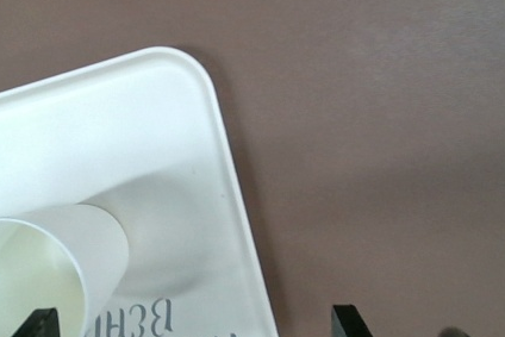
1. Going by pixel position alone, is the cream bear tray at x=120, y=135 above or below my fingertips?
Above.
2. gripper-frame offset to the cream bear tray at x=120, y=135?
5.0 centimeters to the left; 5.3 centimeters up; 11.5 centimeters forward.
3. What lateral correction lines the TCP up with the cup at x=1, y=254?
10.7 centimeters to the left.
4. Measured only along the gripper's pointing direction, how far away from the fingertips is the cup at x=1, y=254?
7.8 centimeters.
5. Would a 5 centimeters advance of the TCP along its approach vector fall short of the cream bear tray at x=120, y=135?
Yes.
